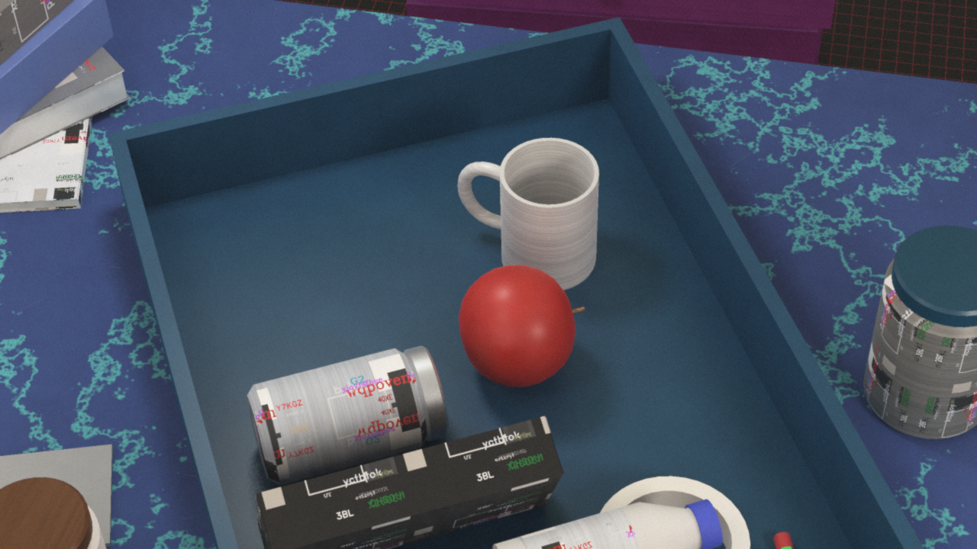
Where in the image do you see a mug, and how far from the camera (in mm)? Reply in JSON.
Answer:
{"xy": [538, 226], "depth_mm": 1295}

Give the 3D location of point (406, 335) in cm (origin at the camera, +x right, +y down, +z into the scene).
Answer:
(-5.8, 4.3, 132.0)

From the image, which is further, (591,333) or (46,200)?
(46,200)

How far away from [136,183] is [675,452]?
0.43 meters

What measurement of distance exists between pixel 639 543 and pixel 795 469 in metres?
0.17

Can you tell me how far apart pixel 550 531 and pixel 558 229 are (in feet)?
0.84

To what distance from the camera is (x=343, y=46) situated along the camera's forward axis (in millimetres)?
1534

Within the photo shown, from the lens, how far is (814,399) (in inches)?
46.94

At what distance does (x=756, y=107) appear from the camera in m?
1.48

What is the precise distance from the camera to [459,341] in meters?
1.31

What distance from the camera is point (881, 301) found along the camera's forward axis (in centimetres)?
121.1

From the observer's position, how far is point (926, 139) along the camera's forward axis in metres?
1.45

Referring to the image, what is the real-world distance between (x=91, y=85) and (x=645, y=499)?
56.4 cm

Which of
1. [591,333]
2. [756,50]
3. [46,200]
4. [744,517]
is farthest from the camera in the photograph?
[756,50]

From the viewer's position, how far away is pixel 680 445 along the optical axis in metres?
1.25

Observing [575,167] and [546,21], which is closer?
[575,167]

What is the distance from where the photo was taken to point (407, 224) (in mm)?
1393

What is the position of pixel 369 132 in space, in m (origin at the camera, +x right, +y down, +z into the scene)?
(-0.092, -0.109, 1.426)

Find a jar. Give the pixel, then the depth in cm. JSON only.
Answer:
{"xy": [347, 414], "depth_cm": 119.6}
